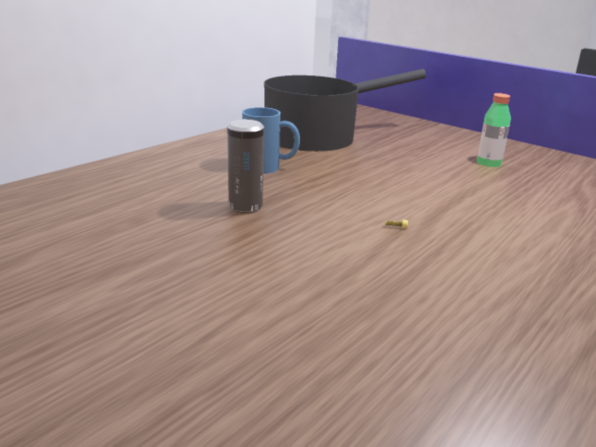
Is the can seen at (x=245, y=166) or the bottle seen at (x=495, y=132) the nearer one? Reply in plain English. The can.
Estimate the distance that separates the surface at (x=267, y=118) and the can seen at (x=245, y=166). Roughly is fine. Reply in plain English. Around 18 cm, point to point.
Not the pixel distance, the real one: how far is the bottle seen at (x=495, y=132) from the pot seen at (x=322, y=112)? Roughly is fine. Reply in plain English. About 34 cm.
Say which is nearer to the lens: the surface at (x=254, y=44) or the surface at (x=267, y=118). Reply in plain English. The surface at (x=267, y=118) is closer to the camera.
Tell me the distance between the camera and the surface at (x=345, y=109). Roughly is fine. Reply in plain English. I'd say 115 cm.
Distance of the pot seen at (x=322, y=112) from the lens? Roughly is fine. Reply in plain English. Approximately 113 cm.
Give me the depth of the surface at (x=237, y=6). Roughly is fine. Reply in plain English. Roughly 135 cm from the viewpoint.
depth of the surface at (x=497, y=161)
Roughly is fine. Reply in plain English. 112 cm from the camera.
